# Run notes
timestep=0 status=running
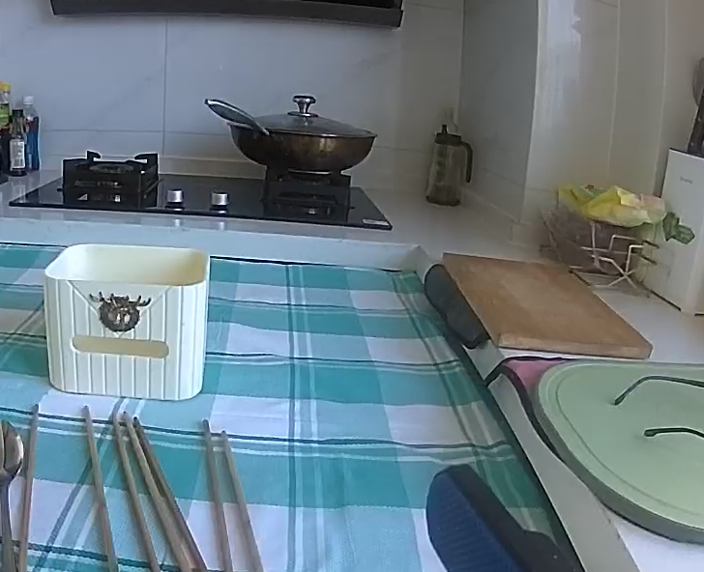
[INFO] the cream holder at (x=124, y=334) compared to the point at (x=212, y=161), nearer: the cream holder at (x=124, y=334)
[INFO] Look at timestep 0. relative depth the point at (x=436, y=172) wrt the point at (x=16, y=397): 0.957 metres
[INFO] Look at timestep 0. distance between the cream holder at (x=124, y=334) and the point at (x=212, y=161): 1.062 metres
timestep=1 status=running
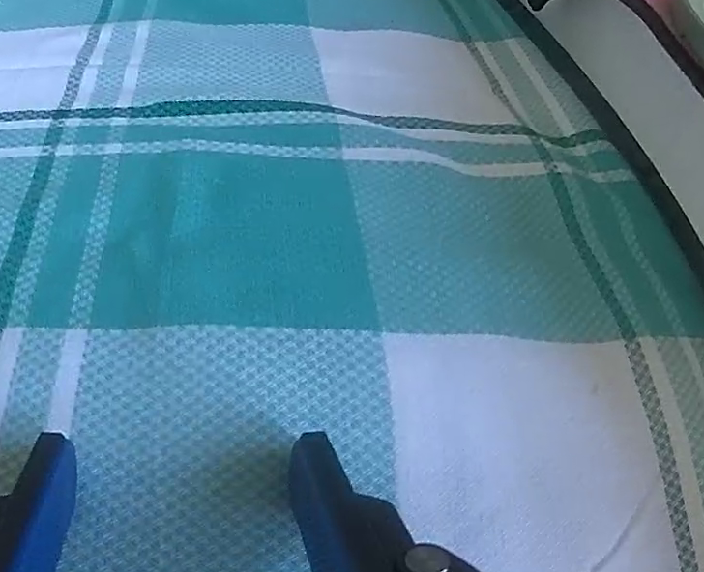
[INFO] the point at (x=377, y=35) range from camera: 0.262 metres
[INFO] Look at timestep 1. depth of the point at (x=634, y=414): 0.150 metres
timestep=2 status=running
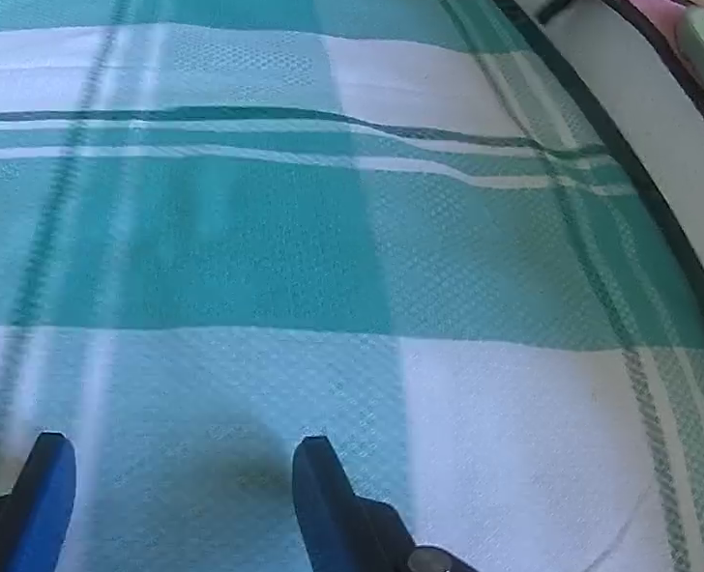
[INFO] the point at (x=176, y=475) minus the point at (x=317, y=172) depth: -0.075 metres
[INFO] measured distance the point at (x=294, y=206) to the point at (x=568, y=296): 0.093 metres
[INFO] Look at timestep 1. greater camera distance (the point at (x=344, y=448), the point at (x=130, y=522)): the point at (x=344, y=448)
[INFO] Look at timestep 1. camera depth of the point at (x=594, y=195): 0.207 metres
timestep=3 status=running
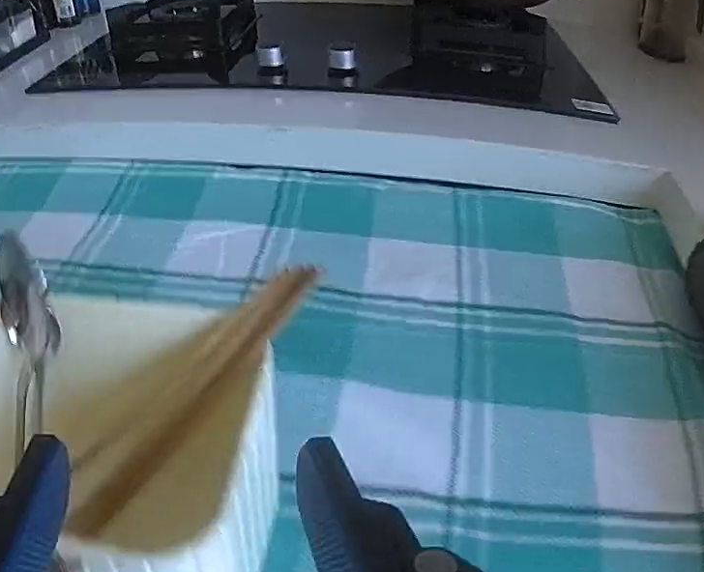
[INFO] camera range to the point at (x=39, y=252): 0.505 metres
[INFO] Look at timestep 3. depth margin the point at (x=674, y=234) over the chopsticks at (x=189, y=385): 0.267 metres
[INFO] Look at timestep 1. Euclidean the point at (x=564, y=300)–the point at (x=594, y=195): 0.058 metres
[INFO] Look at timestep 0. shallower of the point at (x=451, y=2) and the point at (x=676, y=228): the point at (x=676, y=228)
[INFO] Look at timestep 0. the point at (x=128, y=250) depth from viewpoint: 0.634 metres
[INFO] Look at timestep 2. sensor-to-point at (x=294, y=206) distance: 0.183 metres
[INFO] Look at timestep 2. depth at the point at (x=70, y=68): 0.213 metres
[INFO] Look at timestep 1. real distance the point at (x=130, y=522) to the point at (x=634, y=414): 0.132 metres
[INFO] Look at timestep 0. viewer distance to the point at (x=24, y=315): 0.696 metres
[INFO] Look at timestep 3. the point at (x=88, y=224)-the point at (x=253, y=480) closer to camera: the point at (x=253, y=480)
